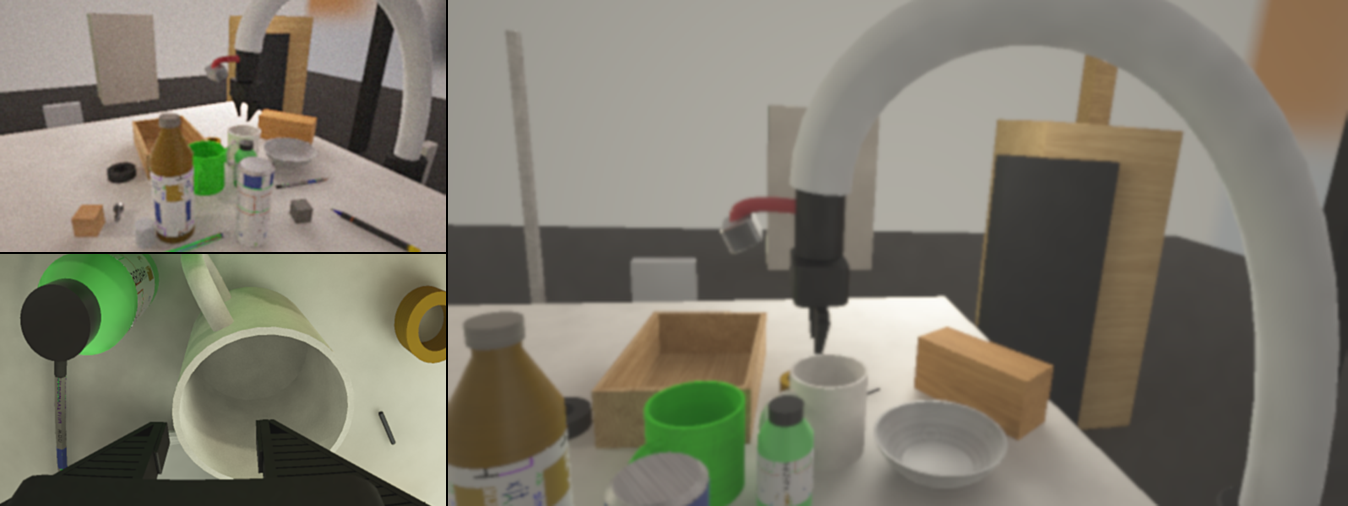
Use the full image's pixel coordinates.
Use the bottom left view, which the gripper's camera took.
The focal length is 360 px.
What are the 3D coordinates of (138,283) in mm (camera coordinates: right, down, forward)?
(-40, -45, 163)

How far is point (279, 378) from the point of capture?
237mm

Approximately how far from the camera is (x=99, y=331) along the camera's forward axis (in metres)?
0.141

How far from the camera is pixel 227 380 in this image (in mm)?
237

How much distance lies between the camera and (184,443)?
0.158 m

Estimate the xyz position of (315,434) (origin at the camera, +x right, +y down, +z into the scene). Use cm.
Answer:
(4.6, 2.8, 17.8)

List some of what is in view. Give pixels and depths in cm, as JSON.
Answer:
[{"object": "bottle", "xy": [88, 300], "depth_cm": 12.7}, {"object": "mug", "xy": [253, 375], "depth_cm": 23.6}, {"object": "pencil", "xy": [60, 413], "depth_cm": 24.3}]

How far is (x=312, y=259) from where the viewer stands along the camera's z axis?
0.208 meters

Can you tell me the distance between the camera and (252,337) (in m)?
0.225

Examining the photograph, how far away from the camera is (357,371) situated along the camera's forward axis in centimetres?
23.9

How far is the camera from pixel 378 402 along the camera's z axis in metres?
0.249
